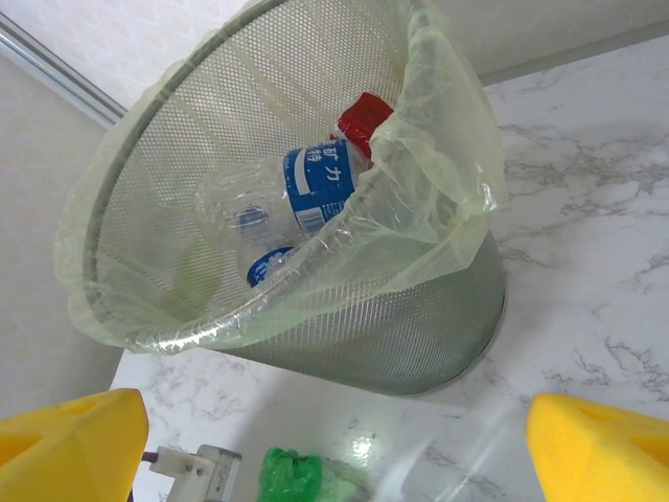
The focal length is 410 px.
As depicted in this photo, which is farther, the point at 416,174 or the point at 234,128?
the point at 234,128

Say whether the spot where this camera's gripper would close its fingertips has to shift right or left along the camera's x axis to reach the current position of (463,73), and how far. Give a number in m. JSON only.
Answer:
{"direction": "right", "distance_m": 0.056}

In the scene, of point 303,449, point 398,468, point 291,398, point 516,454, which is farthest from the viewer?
point 291,398

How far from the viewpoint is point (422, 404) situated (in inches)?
15.61

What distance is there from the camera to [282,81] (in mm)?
350

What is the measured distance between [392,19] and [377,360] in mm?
214

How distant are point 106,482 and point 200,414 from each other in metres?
0.509

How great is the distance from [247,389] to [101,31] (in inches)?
22.21

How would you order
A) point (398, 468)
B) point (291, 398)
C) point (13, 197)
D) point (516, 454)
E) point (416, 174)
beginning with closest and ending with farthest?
1. point (416, 174)
2. point (516, 454)
3. point (398, 468)
4. point (291, 398)
5. point (13, 197)

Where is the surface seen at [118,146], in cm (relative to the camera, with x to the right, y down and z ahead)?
(-17.0, -8.5, 32.3)

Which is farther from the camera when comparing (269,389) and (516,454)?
(269,389)

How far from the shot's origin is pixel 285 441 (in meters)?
0.457

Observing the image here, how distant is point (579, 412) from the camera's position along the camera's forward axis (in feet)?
0.257

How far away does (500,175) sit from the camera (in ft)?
0.578

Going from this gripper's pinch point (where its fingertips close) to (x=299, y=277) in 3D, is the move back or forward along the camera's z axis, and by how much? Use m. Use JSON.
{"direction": "forward", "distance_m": 0.074}

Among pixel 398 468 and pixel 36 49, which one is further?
pixel 36 49

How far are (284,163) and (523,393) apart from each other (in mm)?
280

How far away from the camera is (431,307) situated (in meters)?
0.267

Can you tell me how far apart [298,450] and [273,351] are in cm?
26.7

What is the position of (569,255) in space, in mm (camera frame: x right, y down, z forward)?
(221, 1, 384)

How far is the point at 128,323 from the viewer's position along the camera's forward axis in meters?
0.216

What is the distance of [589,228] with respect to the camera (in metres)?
0.386

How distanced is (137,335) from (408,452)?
28.8 cm

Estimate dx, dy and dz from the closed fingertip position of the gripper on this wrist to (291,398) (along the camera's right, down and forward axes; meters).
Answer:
(-0.051, 0.132, 0.384)

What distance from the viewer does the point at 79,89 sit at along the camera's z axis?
716 millimetres

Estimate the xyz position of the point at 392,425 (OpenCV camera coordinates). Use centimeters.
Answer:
(5.7, 16.8, 40.3)

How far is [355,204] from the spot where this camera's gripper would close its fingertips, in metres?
0.088
